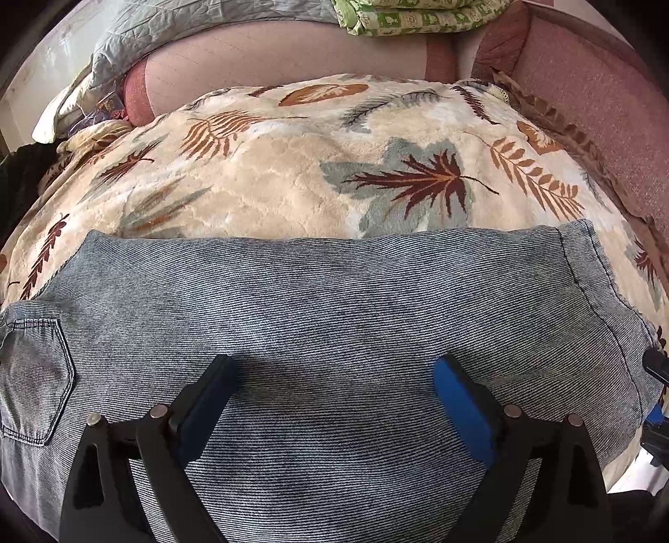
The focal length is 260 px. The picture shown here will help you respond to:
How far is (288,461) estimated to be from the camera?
0.09 metres

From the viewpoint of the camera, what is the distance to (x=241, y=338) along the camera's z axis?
0.357 ft

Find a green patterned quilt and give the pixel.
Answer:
(421, 17)

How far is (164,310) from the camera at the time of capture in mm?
114

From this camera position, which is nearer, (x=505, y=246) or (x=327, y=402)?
(x=327, y=402)

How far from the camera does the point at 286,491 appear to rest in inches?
3.11

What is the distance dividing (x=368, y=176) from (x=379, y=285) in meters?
0.11

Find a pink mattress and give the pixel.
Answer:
(267,70)

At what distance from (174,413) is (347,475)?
7.1cm

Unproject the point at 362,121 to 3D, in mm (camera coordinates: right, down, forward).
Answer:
(32, -185, 242)

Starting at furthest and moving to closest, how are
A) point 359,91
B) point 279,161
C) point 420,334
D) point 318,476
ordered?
point 359,91, point 279,161, point 420,334, point 318,476

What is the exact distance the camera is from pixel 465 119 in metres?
0.26

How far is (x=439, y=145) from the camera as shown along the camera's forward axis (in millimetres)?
216

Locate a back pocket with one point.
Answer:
[36, 376]

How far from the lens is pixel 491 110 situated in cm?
31.6

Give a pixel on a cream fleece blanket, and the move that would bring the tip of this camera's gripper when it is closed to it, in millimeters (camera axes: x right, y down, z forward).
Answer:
(292, 179), offset (-30, -114, 46)

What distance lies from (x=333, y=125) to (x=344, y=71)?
32.4 centimetres

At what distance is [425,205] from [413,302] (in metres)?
0.09

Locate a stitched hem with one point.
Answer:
(594, 284)

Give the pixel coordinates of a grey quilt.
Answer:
[175,25]

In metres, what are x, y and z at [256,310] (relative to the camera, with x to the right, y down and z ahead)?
(-0.035, 0.011, 0.114)

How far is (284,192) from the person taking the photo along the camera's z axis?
6.81 inches

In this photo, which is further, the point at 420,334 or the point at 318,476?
the point at 420,334
